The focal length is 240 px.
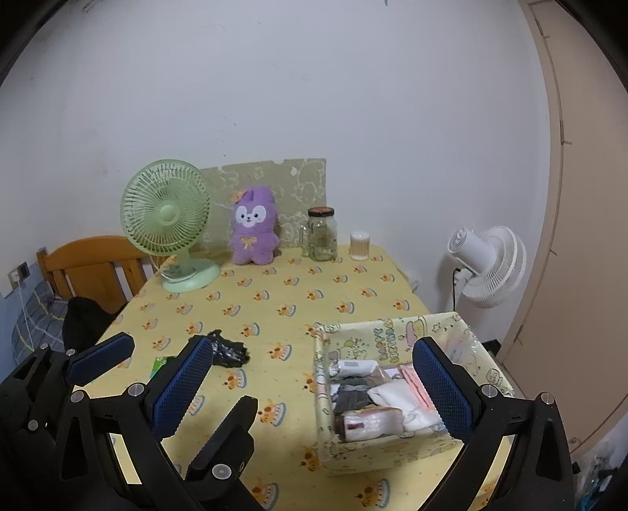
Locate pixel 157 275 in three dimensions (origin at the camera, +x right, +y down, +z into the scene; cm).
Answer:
(-46.4, 1.7, 62.4)

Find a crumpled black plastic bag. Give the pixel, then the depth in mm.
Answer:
(227, 352), 336 mm

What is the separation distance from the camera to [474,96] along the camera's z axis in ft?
1.788

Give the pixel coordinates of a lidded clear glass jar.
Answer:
[322, 236]

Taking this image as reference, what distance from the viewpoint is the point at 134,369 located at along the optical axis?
0.309 metres

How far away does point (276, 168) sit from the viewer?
0.662 metres

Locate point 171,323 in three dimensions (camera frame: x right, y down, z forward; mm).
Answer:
(-291, 112, 431)

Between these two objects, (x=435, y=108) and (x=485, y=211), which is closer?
(x=435, y=108)

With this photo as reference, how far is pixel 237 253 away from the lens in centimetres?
65.7

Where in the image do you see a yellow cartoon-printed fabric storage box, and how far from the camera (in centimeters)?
(396, 452), 15.6 centimeters

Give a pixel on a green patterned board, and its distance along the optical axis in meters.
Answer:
[298,184], 0.687 meters

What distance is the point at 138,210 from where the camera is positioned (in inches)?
15.56

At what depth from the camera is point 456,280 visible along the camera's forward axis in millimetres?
687

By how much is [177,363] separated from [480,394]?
0.114 meters

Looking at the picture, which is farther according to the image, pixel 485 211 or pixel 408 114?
pixel 485 211

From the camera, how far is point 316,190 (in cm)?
69.7

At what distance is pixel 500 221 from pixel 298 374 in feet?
3.163

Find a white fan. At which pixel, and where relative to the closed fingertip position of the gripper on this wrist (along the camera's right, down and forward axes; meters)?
(491, 265), offset (0.559, -0.049, 0.477)

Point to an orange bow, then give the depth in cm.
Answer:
(248, 242), 63.8 cm

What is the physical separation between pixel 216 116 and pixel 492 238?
3.127ft

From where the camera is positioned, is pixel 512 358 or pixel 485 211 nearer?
pixel 485 211

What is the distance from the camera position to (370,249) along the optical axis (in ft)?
2.442

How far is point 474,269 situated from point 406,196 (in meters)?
0.325
